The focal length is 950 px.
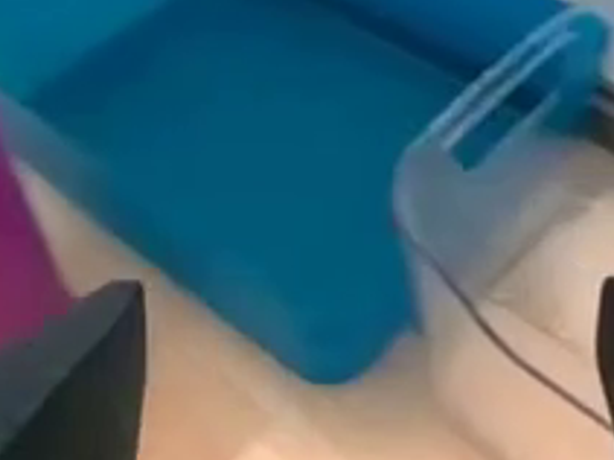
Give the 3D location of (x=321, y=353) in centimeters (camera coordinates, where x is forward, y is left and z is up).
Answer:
(34.3, -0.5, -4.4)

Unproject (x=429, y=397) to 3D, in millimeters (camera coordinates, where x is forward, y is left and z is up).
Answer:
(360, -46, -62)

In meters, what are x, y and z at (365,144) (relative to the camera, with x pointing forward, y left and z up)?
(0.441, -0.027, 0.041)

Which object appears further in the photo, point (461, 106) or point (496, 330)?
point (496, 330)

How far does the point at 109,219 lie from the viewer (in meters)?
0.400

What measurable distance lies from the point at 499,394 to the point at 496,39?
165 millimetres

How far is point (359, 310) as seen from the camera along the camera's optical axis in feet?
1.110

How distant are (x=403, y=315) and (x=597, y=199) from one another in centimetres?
11.1

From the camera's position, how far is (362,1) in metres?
0.481

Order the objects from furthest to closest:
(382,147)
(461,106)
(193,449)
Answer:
(382,147) > (193,449) > (461,106)

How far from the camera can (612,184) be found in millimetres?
413

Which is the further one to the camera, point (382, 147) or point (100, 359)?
point (382, 147)

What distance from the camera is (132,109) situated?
0.466 meters

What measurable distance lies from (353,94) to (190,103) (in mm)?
81

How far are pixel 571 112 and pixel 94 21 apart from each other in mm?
251

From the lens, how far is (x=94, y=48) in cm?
49.5

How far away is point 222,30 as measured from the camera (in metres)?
0.499

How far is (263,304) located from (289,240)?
0.264 ft

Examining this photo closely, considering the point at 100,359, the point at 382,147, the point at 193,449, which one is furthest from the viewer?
the point at 382,147

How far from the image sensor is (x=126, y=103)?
469mm

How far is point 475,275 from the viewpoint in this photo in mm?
381

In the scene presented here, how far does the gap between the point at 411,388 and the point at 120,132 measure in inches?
7.65
